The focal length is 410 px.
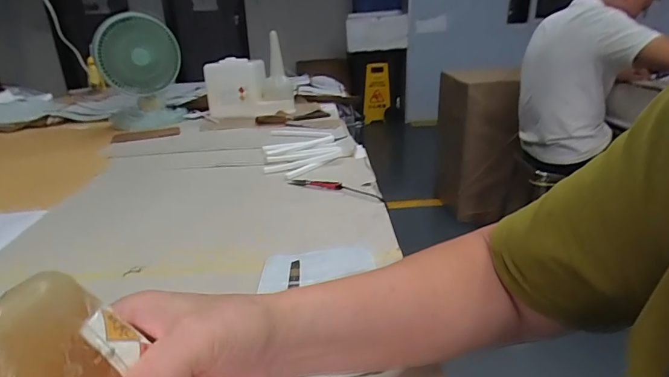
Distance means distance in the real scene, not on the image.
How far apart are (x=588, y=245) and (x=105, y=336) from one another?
0.840 feet

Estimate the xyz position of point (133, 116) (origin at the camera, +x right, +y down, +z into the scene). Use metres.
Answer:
(-0.652, -0.232, 1.336)

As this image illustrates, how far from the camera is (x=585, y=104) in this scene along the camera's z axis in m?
1.37

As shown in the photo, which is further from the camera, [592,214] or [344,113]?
[344,113]

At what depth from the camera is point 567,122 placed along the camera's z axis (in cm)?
138.5

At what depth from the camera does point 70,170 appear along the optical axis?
103.2 centimetres

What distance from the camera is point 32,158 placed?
1208 mm

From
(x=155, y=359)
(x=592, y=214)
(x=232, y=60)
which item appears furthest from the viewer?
(x=232, y=60)

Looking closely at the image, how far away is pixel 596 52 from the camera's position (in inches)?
52.44

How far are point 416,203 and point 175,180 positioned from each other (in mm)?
1632

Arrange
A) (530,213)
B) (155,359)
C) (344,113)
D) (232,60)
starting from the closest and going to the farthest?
(155,359) → (530,213) → (232,60) → (344,113)

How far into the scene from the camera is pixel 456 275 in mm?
304

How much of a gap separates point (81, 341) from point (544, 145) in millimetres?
1580

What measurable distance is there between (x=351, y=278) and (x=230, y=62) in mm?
1201

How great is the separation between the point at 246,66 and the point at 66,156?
1.867ft

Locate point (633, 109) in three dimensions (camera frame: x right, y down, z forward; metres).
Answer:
(1.042, -0.277, 1.441)

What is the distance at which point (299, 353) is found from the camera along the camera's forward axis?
24.3cm

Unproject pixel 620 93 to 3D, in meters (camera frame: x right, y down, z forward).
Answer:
(0.978, -0.324, 1.409)

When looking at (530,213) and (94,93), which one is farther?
(94,93)

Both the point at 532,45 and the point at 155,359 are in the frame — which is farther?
the point at 532,45

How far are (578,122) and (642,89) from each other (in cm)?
28.6

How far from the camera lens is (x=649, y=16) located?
134.8 cm

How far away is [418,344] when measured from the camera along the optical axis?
0.28 metres
